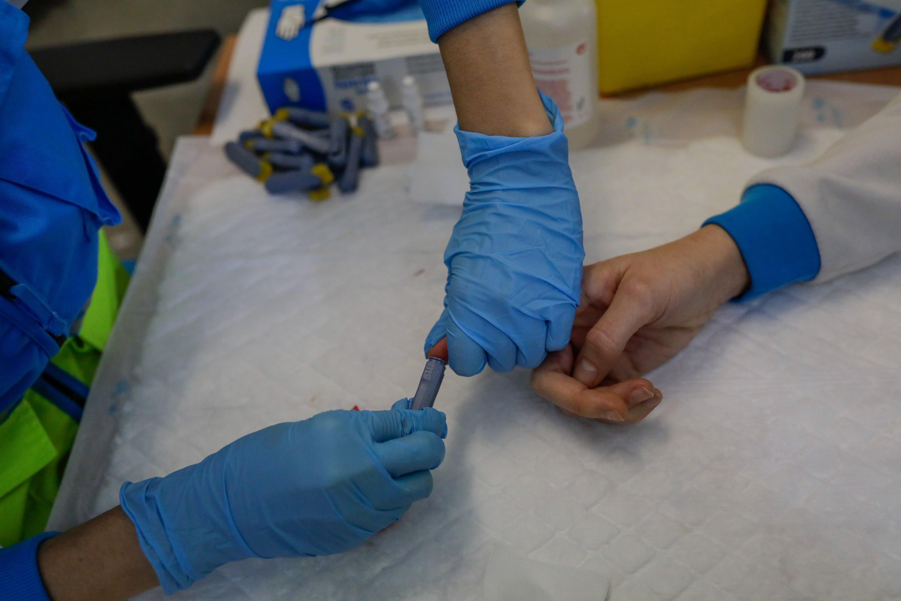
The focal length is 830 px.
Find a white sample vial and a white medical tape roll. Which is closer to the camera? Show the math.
White sample vial: at (378, 110), depth ~ 69.1 cm
White medical tape roll: at (772, 110), depth ~ 59.2 cm
Comparison: 59.2 < 69.1
Answer: white medical tape roll
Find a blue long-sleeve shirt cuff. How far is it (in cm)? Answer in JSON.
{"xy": [771, 239], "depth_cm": 52.5}
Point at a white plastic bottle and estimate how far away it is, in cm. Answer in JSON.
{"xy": [413, 103], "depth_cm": 68.9}
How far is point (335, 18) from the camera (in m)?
0.724
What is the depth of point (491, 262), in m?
0.489
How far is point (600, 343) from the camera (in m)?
0.483
